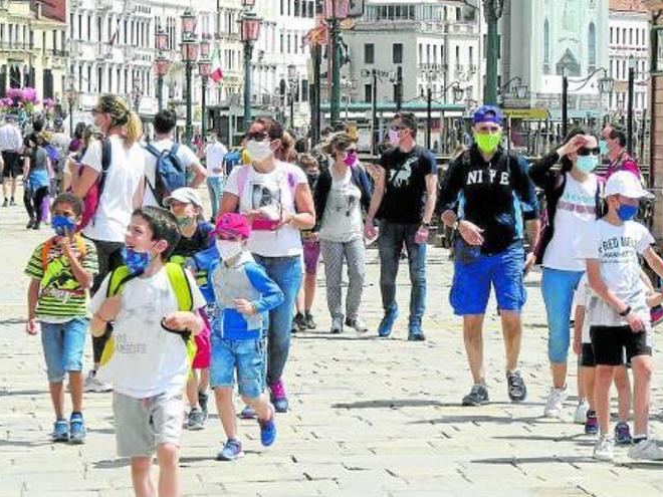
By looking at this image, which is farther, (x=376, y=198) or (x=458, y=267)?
(x=376, y=198)

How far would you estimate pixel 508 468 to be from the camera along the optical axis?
41.2 ft

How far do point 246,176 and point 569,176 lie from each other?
1876 mm

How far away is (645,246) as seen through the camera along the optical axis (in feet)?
42.7

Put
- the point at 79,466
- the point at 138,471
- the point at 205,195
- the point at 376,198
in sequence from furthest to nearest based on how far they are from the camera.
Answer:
the point at 205,195, the point at 376,198, the point at 79,466, the point at 138,471

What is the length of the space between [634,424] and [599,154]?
2.73 m

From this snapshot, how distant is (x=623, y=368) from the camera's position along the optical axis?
1299cm

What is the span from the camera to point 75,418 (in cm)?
1352

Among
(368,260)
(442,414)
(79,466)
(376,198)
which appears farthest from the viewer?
(368,260)

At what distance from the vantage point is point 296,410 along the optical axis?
49.7 ft

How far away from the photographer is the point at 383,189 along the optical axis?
2059 cm

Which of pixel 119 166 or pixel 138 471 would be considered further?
pixel 119 166

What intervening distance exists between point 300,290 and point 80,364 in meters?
7.55

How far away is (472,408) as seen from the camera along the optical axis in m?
15.3

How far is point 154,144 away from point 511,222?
7.68 ft

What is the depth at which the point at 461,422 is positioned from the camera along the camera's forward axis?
1454 centimetres

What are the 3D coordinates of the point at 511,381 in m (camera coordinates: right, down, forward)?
(1.09, 0.80, 15.46)

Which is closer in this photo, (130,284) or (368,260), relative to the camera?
(130,284)

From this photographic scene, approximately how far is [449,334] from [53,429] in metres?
7.15

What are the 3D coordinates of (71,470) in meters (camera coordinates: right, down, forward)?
(-1.27, 1.09, 12.55)

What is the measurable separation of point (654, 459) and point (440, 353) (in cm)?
632

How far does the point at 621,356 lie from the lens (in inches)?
509

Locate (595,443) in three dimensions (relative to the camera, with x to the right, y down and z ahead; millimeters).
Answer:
(1393, 1030, 13525)
